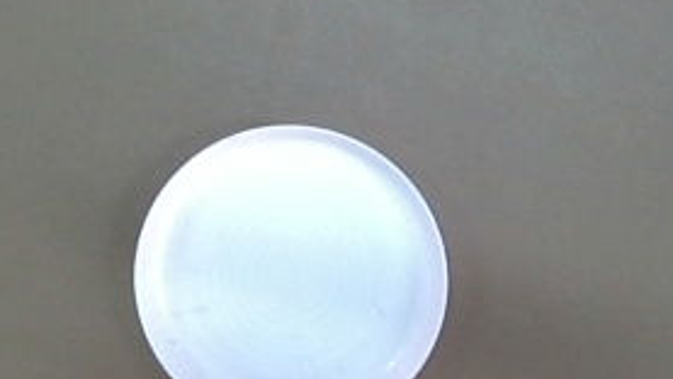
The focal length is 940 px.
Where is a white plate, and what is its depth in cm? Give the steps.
Position in the image: (290, 253)
Edges: (134, 280), (445, 280)
Size in the image = 445 − 134 = 311 px
True size ≈ 18.4 cm
Depth = focal length × true size / size in the image = 940 × 18.4 / 311 = 55.6 cm
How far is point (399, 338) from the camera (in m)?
0.56
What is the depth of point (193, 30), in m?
0.55
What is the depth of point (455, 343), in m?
0.57
